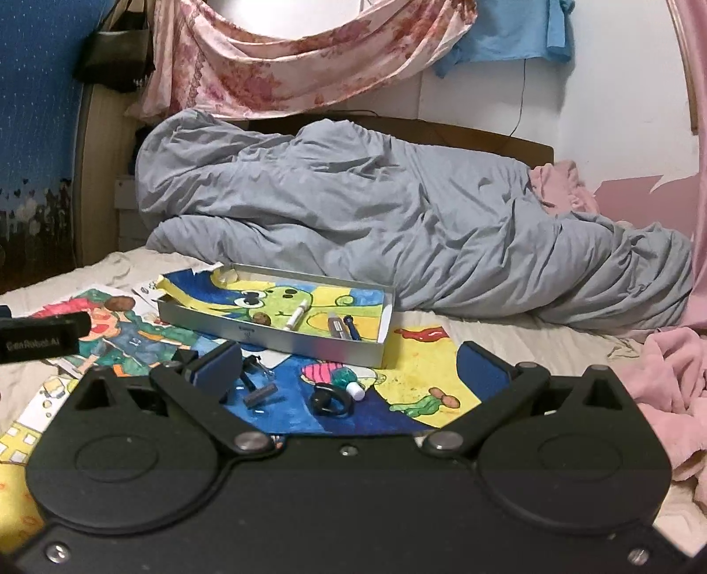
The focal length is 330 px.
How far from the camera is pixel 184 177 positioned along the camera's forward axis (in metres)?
0.833

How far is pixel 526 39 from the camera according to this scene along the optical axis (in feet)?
3.619

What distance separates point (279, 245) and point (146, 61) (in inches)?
38.73

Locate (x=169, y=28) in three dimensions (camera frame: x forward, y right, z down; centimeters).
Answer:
(100.1, -81.9, -109.3)

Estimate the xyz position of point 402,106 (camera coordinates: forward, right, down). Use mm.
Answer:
(1385, 236, -767)

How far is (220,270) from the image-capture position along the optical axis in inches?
24.82

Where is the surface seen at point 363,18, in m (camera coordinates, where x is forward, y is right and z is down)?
(1.068, 0.048, -1.052)

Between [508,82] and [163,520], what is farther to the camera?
[508,82]

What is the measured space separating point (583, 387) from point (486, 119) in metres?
1.547

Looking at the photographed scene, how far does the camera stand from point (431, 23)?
3.722 ft

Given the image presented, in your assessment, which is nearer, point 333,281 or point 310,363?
point 310,363

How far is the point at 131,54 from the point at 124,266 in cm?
84.6

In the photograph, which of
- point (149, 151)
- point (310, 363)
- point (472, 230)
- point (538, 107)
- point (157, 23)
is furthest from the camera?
point (538, 107)

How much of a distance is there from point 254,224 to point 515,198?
61.4 cm

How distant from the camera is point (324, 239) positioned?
0.700 m

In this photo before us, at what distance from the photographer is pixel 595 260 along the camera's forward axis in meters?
0.513

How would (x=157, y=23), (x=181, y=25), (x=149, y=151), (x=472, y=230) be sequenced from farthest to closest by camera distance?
(x=181, y=25)
(x=157, y=23)
(x=149, y=151)
(x=472, y=230)

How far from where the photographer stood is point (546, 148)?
1.275 m

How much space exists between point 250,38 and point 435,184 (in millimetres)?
1035

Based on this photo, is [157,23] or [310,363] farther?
[157,23]

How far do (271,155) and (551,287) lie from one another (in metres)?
0.798

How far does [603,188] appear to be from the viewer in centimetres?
93.2

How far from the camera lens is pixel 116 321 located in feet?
1.353
